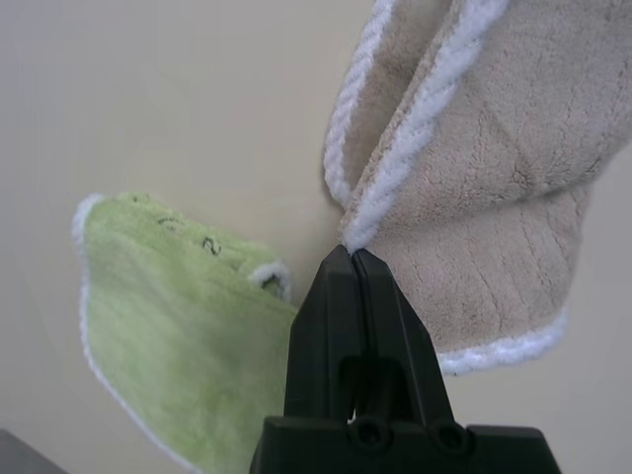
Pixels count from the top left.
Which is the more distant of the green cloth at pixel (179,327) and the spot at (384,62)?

green cloth at pixel (179,327)

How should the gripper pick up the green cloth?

Pinch it by an edge.

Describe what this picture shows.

A black gripper reaches over a pale surface with its tips at the white edge of a folded tan cloth, and a green cloth with white trim lies to the left.

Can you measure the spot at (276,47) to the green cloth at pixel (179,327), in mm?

154

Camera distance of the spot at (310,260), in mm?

224

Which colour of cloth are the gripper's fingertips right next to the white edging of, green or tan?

Tan

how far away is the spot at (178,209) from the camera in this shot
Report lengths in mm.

242

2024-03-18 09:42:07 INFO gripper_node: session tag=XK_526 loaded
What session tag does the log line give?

The session tag is XK_526.

